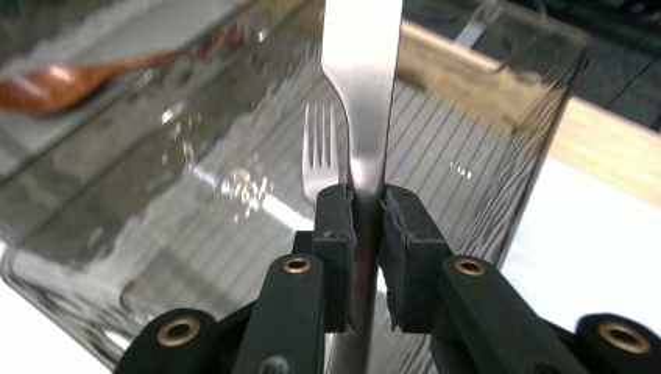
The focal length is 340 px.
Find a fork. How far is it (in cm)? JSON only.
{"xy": [320, 144], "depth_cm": 23.9}
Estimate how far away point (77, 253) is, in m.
0.165
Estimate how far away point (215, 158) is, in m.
0.211
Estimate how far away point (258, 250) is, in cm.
20.2
